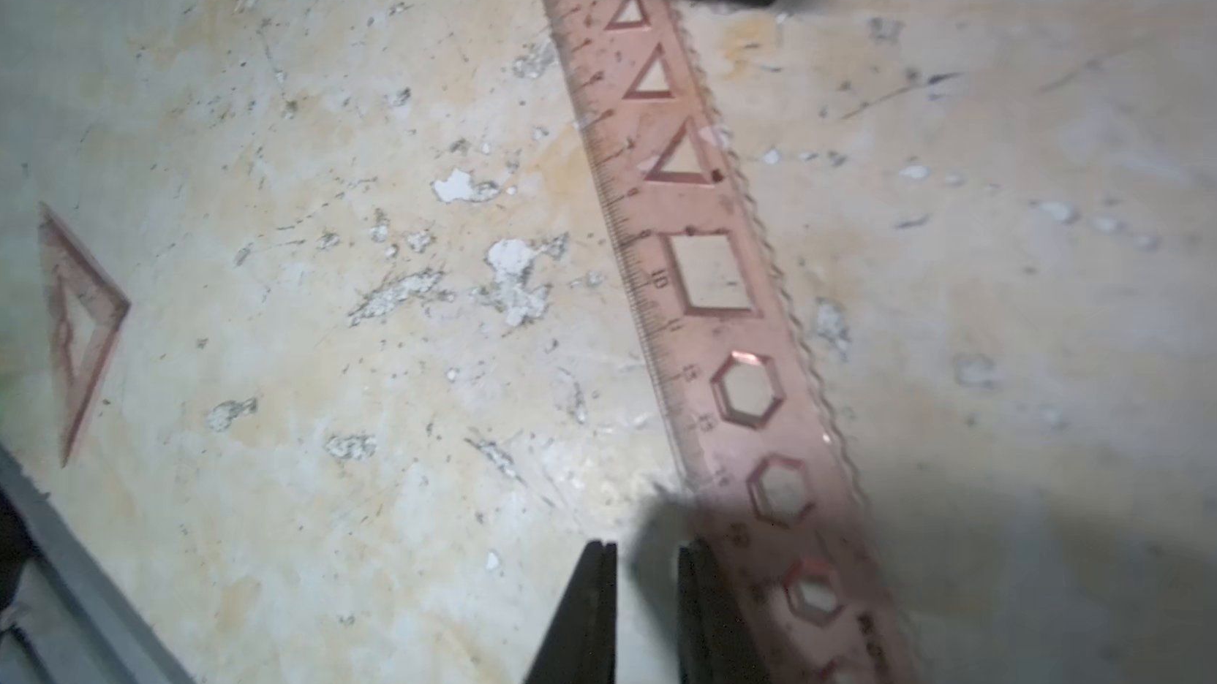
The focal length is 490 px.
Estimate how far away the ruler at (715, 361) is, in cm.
10.2
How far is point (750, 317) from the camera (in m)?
0.10
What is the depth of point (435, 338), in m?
0.13
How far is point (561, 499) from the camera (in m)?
0.11
